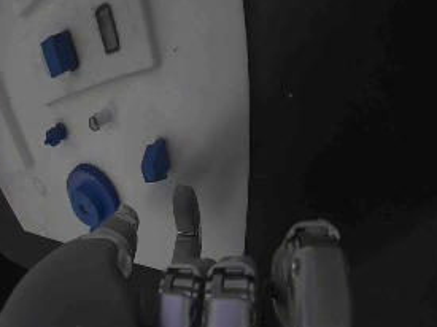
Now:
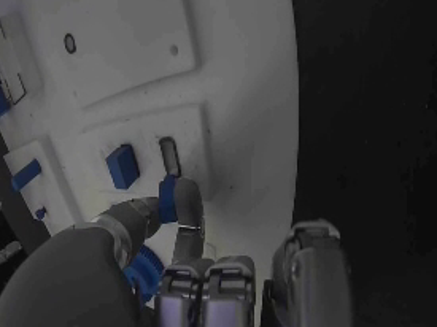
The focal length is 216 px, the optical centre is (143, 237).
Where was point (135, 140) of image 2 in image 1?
[73, 23]
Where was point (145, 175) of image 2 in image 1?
[84, 61]
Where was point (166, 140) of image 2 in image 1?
[101, 9]
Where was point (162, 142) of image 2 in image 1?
[98, 12]
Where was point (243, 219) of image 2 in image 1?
[195, 88]
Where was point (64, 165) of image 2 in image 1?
[10, 93]
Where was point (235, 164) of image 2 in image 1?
[178, 19]
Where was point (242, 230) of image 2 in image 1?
[195, 104]
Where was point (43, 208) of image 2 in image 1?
out of view
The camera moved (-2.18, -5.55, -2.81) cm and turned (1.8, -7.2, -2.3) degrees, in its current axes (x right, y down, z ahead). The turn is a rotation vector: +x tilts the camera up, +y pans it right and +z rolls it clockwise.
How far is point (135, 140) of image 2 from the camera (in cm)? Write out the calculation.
Same point in image 1: (73, 23)
Lens distortion: too large to triangulate
Depth by eye ≈ 14.5 cm
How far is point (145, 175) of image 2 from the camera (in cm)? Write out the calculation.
Same point in image 1: (84, 61)
Lens distortion: too large to triangulate
Depth by eye ≈ 15.9 cm
